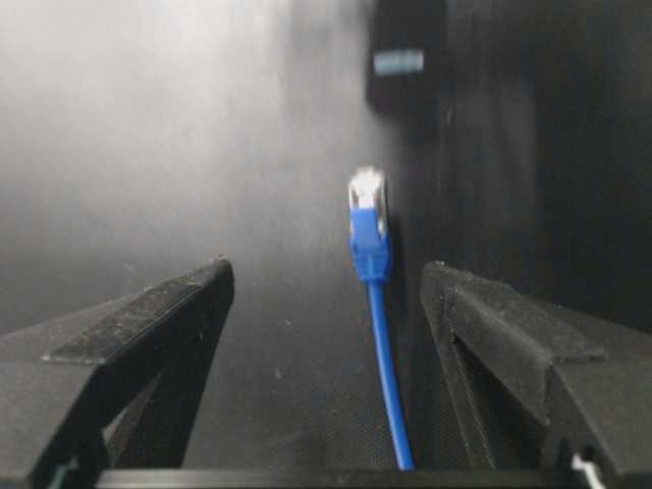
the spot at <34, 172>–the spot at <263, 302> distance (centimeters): 10.3
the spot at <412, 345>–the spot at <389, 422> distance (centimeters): 2.5
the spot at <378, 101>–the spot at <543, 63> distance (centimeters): 6.0
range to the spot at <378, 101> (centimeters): 23.9
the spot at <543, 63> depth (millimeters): 235
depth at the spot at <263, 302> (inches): 8.7
